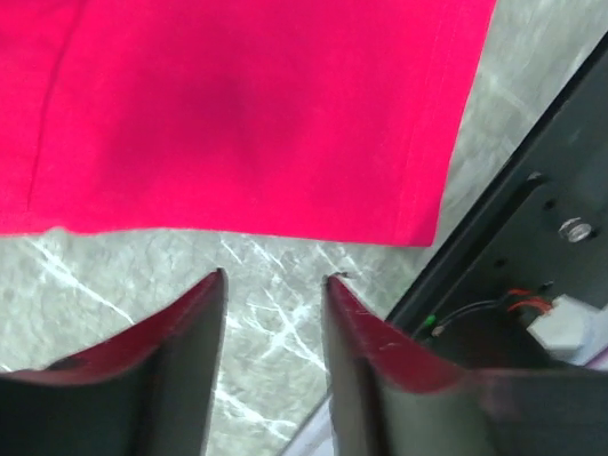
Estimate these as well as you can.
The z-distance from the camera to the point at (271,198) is 0.215 metres.
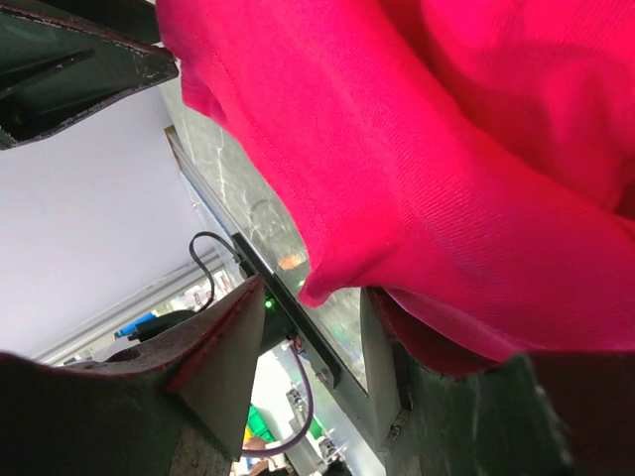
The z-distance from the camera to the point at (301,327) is 0.387 metres.
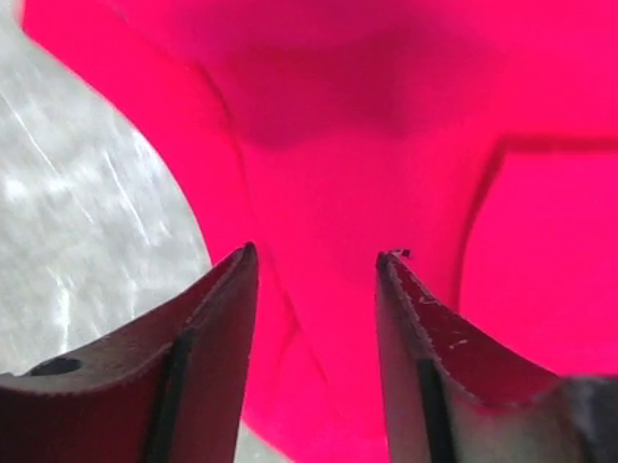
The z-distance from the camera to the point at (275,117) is 0.188 metres.
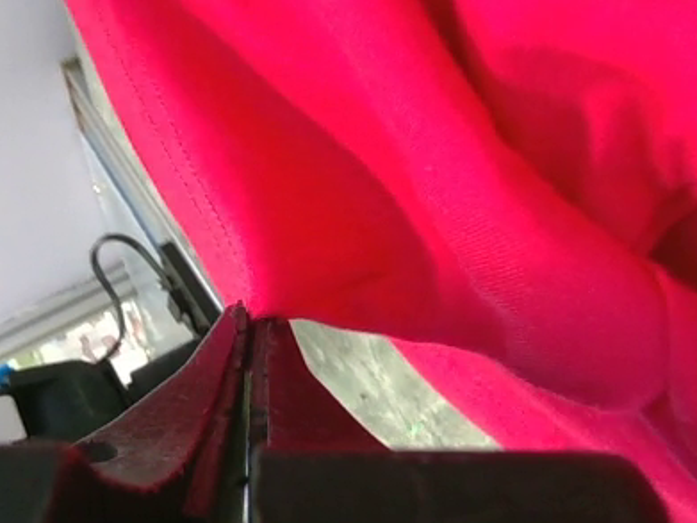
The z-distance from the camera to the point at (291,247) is 0.147 metres.
